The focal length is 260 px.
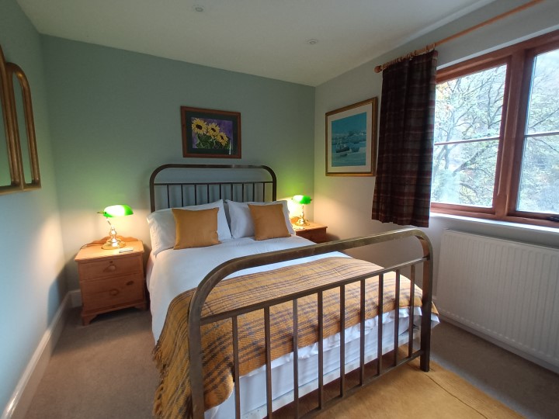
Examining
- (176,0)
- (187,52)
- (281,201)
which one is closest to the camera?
(176,0)

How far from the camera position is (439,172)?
2.39 m

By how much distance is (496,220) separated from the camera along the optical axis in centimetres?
197

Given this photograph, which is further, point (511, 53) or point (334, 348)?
point (511, 53)

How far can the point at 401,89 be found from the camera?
7.52 ft

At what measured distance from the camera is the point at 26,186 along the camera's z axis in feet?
5.42

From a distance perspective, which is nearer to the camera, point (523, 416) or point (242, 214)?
point (523, 416)

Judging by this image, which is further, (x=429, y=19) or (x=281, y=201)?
(x=281, y=201)

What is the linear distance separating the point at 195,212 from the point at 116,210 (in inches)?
26.4

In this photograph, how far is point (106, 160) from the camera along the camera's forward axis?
2.53m

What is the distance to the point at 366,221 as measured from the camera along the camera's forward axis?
2930 mm

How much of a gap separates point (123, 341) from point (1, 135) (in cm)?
156

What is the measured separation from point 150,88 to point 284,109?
1.54 metres

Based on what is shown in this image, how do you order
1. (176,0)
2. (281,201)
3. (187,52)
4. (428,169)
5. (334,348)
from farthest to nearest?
(281,201)
(187,52)
(428,169)
(176,0)
(334,348)

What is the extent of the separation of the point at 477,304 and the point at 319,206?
6.73 feet

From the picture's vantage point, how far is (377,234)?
1.30 metres

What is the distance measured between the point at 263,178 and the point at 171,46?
1.63 meters

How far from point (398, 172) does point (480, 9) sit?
1230 millimetres

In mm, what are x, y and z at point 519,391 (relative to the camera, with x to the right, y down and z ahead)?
(1383, 1051, 1525)

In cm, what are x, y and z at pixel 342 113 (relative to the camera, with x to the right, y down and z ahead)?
(74, -112, 309)

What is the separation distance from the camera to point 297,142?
3512 mm

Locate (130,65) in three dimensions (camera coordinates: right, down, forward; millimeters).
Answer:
(-1435, -1383, 2537)

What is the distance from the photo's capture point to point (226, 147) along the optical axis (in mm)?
3039
